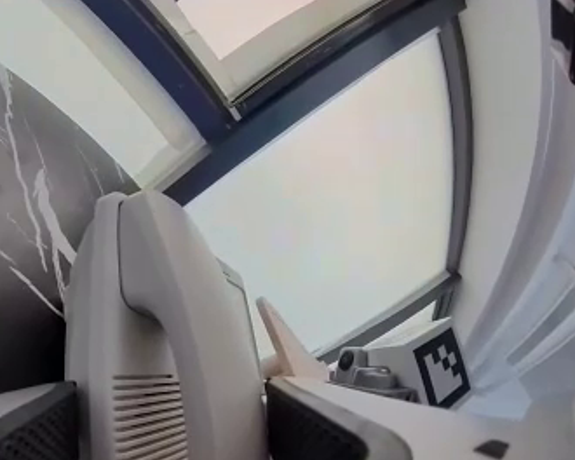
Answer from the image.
Weighing the spot at [87, 406] against the spot at [20, 225] for camera distance, the nearer is the spot at [87, 406].
Weighing the spot at [161, 13] against the spot at [321, 47] for camera distance, the nearer is the spot at [161, 13].
Weighing the spot at [154, 385] against the spot at [148, 169] for camera distance, the nearer is the spot at [154, 385].
The distance between the camera and the spot at [277, 344] comes out to 47.5 centimetres.
Taking depth into account, the spot at [277, 344] and the spot at [20, 225] are 45.5 centimetres apart.
As the crow flies, the spot at [154, 385] to the spot at [87, 406] is 3.0 centimetres.
